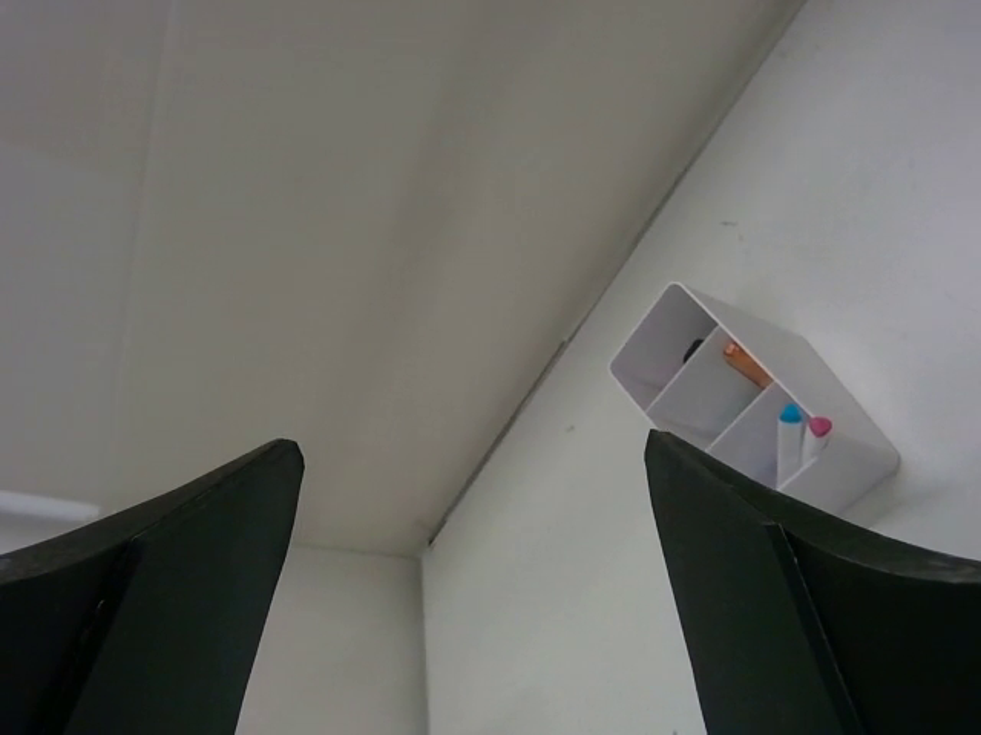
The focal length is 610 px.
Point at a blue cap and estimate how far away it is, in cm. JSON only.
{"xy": [791, 414], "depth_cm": 37.0}
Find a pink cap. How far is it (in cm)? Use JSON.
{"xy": [819, 424], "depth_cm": 35.5}
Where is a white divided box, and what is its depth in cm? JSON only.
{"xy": [699, 398], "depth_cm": 46.5}
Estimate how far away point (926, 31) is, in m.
0.463
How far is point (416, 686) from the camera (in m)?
1.016
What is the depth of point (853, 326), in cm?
45.4
